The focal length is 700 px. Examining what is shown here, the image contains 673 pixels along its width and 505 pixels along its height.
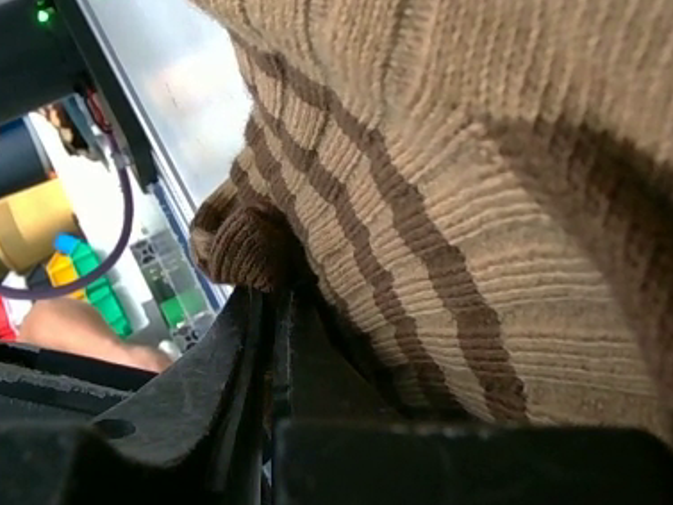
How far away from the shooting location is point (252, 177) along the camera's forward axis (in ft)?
0.442

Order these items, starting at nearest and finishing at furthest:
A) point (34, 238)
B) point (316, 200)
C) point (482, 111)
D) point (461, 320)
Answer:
1. point (482, 111)
2. point (461, 320)
3. point (316, 200)
4. point (34, 238)

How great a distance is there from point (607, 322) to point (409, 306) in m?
0.033

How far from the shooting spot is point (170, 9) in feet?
0.582

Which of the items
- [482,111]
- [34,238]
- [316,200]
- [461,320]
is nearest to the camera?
[482,111]

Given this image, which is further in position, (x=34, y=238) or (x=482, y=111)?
(x=34, y=238)

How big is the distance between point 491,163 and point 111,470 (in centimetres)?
4.3

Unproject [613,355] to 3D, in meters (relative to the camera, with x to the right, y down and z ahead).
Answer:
(0.026, 0.010, 0.068)

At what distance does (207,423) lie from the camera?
0.241 ft

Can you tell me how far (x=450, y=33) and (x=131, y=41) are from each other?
0.744ft

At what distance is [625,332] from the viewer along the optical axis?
65mm

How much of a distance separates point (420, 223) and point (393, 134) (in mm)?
11

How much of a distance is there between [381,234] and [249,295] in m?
0.043

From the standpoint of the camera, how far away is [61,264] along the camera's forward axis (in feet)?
7.479

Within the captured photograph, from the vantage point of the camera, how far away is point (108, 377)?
0.609 feet

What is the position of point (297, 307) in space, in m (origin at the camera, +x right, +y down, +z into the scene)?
(-0.007, 0.009, 0.120)

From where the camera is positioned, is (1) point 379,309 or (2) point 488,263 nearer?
(2) point 488,263

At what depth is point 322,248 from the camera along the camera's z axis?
114 mm

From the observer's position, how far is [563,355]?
0.074 metres

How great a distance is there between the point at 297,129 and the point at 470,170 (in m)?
0.042

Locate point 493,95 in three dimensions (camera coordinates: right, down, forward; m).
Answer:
(0.014, -0.014, 0.061)

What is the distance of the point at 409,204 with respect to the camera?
81 mm

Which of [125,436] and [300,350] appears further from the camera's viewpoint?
[300,350]
